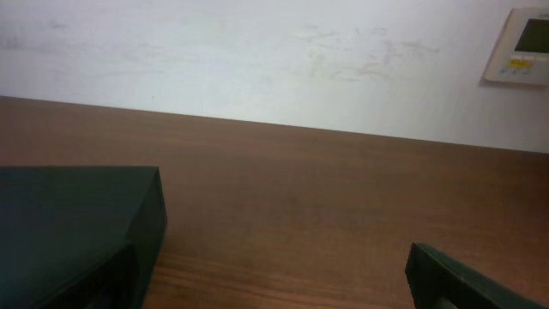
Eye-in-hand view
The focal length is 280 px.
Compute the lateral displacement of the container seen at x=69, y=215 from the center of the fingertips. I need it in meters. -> left 0.165
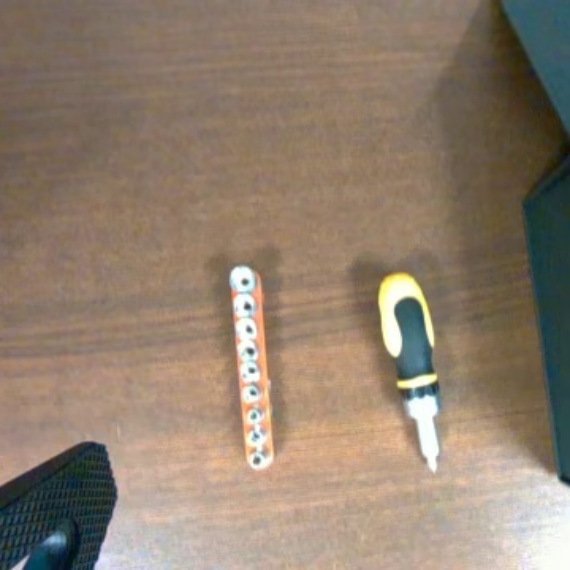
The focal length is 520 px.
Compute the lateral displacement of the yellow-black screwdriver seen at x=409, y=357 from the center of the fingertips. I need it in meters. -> right 0.030
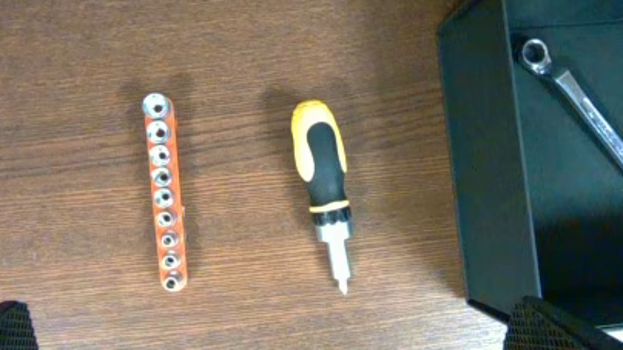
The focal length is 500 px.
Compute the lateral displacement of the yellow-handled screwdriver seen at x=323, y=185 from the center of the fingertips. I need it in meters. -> right 0.029
